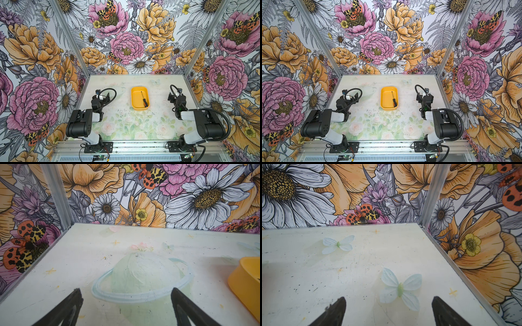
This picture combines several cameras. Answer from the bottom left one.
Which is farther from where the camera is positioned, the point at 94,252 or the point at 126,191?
the point at 126,191

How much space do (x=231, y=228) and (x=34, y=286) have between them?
0.832 m

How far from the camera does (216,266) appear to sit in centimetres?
27.8

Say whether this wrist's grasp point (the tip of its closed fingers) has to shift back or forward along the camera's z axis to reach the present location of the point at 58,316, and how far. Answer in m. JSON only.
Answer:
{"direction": "back", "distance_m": 0.030}

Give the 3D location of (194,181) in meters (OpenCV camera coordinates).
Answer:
(0.273, -0.229, 0.368)

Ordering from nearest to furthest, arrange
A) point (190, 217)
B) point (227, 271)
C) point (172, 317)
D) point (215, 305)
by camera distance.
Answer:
point (172, 317) → point (215, 305) → point (227, 271) → point (190, 217)

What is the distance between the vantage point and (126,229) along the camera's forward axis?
1.334ft

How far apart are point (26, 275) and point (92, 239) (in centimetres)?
19.4

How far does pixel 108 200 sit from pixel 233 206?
1.864 ft

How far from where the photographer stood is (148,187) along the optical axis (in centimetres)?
38.2

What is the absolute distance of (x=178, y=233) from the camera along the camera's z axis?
0.409m

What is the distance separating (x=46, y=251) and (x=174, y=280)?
15.80 inches

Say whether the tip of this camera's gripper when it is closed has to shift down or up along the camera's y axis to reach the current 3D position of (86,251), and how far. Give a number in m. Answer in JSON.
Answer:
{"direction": "up", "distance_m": 0.023}

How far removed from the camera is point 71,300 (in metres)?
0.078

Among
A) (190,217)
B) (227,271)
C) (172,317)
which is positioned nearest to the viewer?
(172,317)

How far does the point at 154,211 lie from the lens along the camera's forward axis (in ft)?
1.432

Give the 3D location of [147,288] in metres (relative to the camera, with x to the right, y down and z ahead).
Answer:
(0.048, 0.102, 0.217)

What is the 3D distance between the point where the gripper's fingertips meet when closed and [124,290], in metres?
0.128

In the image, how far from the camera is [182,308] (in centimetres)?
7.8

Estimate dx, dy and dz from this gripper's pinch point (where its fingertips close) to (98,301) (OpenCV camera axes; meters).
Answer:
(-0.060, 0.067, 0.099)

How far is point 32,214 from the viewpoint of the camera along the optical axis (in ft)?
0.999

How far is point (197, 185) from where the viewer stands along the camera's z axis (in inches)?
14.74

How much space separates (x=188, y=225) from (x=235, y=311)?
36.9 centimetres

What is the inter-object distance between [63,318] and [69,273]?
20.6cm

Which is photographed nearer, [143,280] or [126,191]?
[143,280]

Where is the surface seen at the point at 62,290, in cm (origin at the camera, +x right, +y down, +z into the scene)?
(-14.8, 10.4, 20.9)
